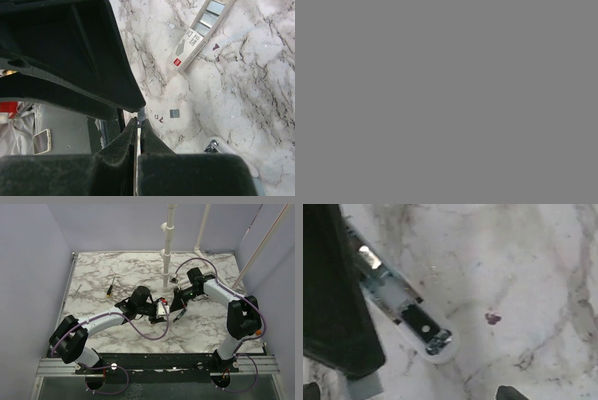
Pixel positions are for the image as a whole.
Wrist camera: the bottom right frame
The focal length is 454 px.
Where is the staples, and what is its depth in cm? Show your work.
Pixel: (365, 390)
Edge pixels: (348, 391), (379, 380)
Span in the image = √((379 - 348)² + (391 - 380)²) = 33 px
True span ≈ 1.1 cm
Distance from the camera = focal length × true span / span in the image = 454 × 1.1 / 33 = 15.1 cm
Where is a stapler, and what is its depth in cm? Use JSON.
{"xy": [407, 313], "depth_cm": 27.9}
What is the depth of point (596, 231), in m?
0.278
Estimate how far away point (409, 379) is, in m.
0.285
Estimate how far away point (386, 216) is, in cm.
31.8
